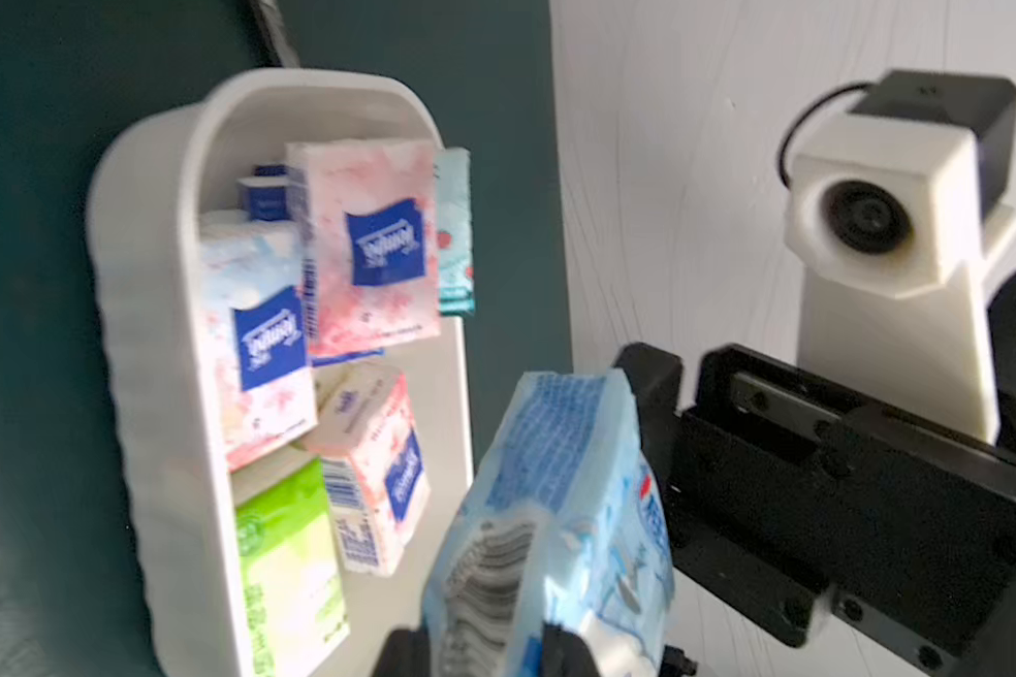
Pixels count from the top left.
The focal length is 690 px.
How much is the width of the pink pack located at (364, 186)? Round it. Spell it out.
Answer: Five centimetres
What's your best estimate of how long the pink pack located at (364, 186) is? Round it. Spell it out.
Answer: Seven centimetres
